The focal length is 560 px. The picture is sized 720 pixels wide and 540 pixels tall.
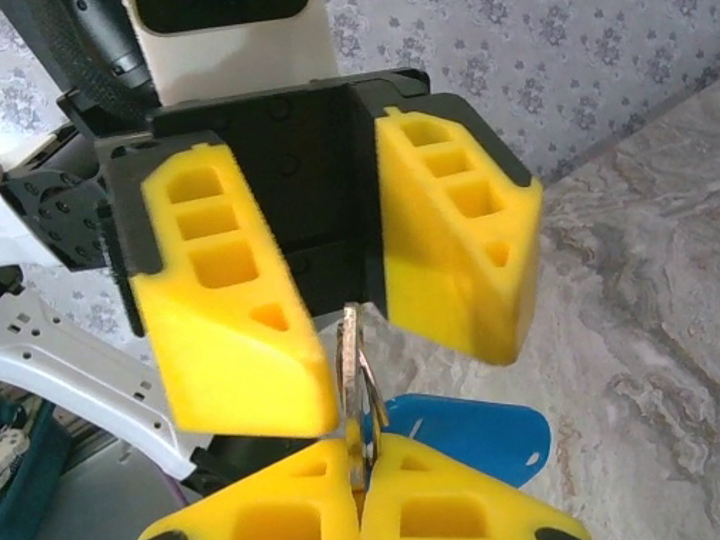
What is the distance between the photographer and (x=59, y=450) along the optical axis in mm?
814

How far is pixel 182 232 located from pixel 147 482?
2.296 feet

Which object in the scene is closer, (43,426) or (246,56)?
(246,56)

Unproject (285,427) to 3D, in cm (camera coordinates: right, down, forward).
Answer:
(-1.2, 2.6, 9.2)

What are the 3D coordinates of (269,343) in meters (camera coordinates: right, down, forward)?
(-0.014, 0.011, 0.086)

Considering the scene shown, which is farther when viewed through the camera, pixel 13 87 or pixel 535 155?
pixel 535 155

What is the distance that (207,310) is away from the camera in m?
0.090

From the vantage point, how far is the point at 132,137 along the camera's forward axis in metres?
0.139

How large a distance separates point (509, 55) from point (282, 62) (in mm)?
621

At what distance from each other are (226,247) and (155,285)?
1.4 cm

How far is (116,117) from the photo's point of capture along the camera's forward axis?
217 millimetres

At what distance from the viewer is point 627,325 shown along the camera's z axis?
0.512m

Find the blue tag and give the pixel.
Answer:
(475, 435)

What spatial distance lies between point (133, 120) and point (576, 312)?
0.466 metres

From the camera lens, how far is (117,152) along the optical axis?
0.134 metres

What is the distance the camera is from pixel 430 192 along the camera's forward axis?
11.5 cm

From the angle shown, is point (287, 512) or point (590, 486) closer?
point (287, 512)

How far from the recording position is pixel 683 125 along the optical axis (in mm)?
677
